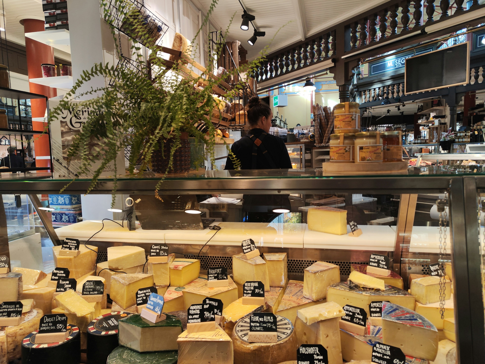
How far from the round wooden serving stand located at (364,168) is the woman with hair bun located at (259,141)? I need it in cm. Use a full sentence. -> A straight line from the woman with hair bun located at (259,141) to the round wooden serving stand located at (364,168) would be 165.1cm long.
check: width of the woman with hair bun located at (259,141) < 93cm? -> Yes.
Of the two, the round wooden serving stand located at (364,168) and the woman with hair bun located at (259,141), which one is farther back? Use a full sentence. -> Checking the round wooden serving stand located at (364,168) against the woman with hair bun located at (259,141), the farther from the camera turns out to be the woman with hair bun.
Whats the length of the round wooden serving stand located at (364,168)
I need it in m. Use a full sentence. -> Along its longest axis, the round wooden serving stand located at (364,168) measures 0.282m.
